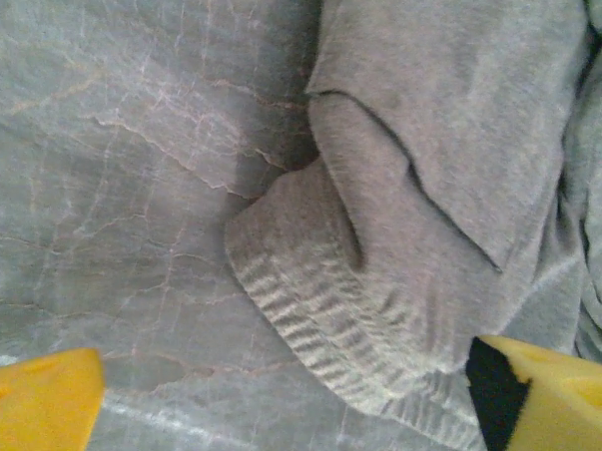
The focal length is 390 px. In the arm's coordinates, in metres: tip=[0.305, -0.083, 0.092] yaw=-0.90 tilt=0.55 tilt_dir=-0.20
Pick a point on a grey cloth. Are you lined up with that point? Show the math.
Grey cloth: pixel (440, 225)
Spot straight below the gripper: (201, 275)
Offset right in the picture ≈ 0.095 m
Offset up in the picture ≈ 0.019 m
Picture right, in the arm's axes = (cos(yaw), sin(yaw)) = (cos(-0.90), sin(-0.90)) = (0.622, -0.783)
Picture up, in the arm's axes = (-sin(yaw), cos(yaw)) = (0.783, 0.622)
Move = offset right × picture right + offset up × picture up = 0.095 × (0.622, -0.783) + 0.019 × (0.783, 0.622) = (0.074, -0.063) m
Goal = tip + move = (0.305, -0.083) + (0.074, -0.063) = (0.379, -0.146) m
Distance to move = √(0.074² + (-0.063)²) = 0.097 m
Lined up (within 0.02 m)? 0.097 ≥ 0.02, so no
